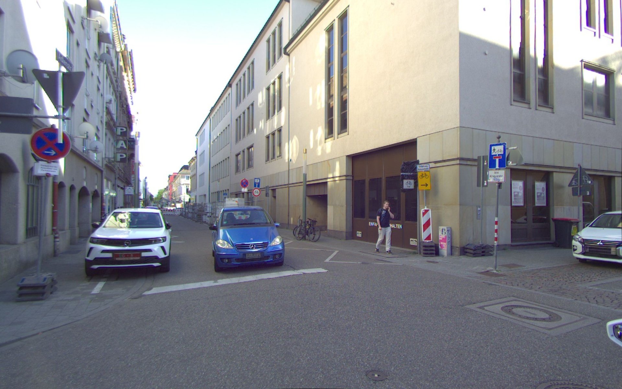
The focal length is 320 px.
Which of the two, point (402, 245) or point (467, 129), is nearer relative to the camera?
point (467, 129)

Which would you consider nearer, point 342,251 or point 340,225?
point 342,251

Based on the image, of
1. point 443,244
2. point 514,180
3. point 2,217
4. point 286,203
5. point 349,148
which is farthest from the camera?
point 286,203

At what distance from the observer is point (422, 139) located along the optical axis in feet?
36.9

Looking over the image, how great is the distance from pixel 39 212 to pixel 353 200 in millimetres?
12659

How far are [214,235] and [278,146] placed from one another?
57.3 ft

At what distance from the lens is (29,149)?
5.43m

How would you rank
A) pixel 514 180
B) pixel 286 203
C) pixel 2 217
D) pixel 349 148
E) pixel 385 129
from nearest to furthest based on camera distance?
pixel 2 217 → pixel 514 180 → pixel 385 129 → pixel 349 148 → pixel 286 203

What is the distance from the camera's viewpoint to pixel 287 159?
74.2 ft

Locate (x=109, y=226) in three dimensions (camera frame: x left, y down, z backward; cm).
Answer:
(505, 69, -789)

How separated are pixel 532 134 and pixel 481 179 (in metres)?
3.66

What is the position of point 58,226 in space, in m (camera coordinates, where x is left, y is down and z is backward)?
(9.02, 1.02, -11.28)

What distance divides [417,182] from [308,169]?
967cm

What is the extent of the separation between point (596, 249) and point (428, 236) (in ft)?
14.2

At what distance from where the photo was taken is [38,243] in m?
7.78

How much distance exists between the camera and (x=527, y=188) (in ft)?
38.8

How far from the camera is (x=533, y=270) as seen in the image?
7987 mm

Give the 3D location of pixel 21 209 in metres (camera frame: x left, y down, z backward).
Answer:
(7.03, 0.30, -7.67)

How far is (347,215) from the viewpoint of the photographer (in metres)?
16.2

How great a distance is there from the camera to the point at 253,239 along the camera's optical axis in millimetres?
8113

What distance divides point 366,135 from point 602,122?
10006 mm

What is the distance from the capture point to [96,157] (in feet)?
60.3

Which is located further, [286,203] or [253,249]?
[286,203]
